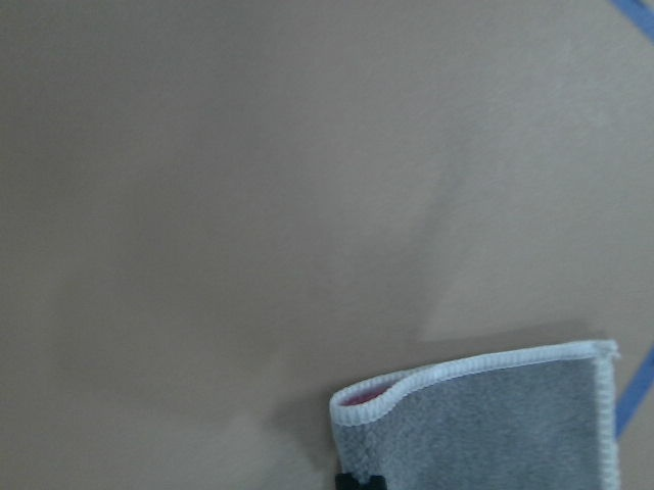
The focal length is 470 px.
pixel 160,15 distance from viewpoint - 17.2 centimetres
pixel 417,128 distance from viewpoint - 18.7 centimetres
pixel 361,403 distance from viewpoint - 17.7 centimetres
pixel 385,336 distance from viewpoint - 18.8 centimetres
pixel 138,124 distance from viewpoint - 17.2 centimetres
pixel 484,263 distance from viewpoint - 19.3 centimetres
